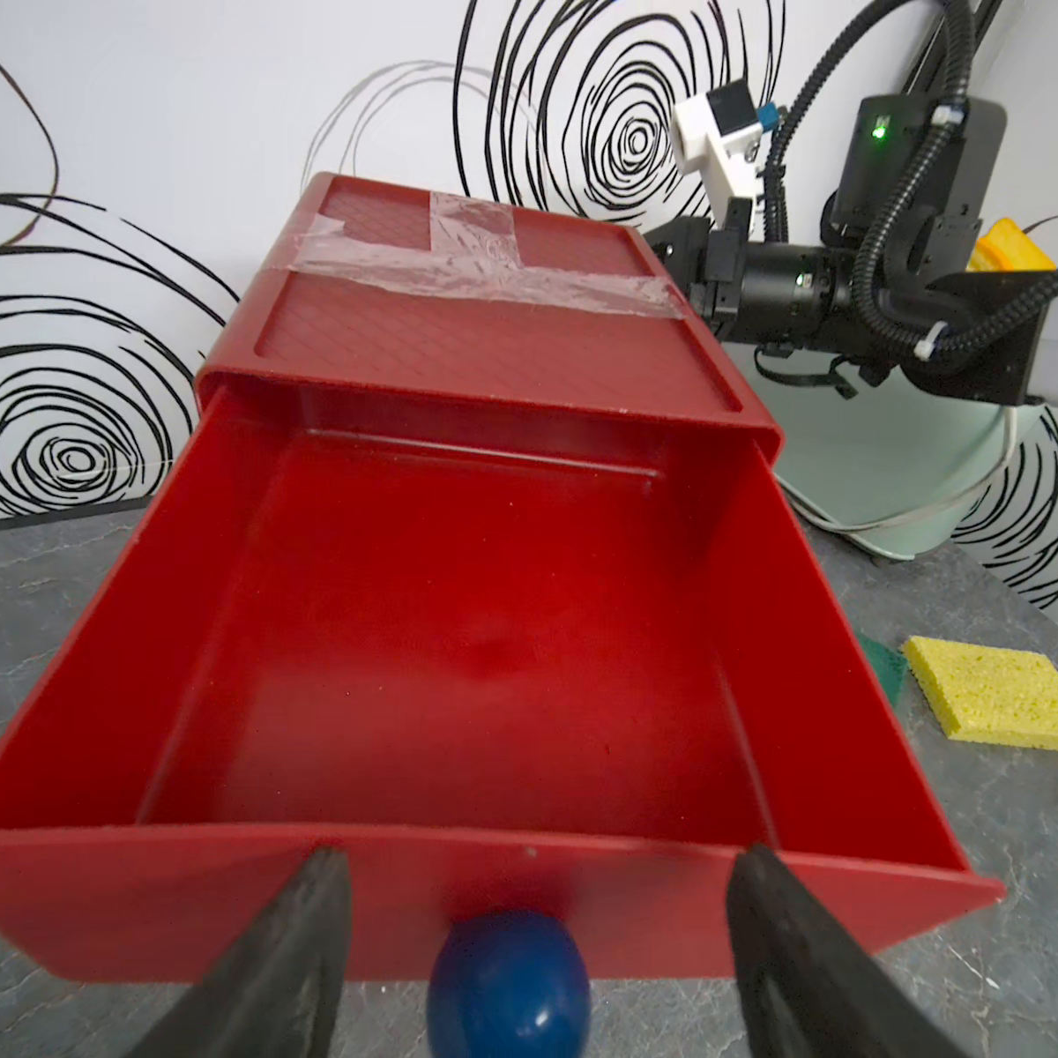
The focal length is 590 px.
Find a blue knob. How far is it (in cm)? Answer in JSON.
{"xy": [509, 979], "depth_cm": 10.8}
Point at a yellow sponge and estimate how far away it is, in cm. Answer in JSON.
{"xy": [1002, 699], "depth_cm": 43.4}
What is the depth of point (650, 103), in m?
0.50
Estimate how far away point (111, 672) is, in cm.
13.7
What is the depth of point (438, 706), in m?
0.18
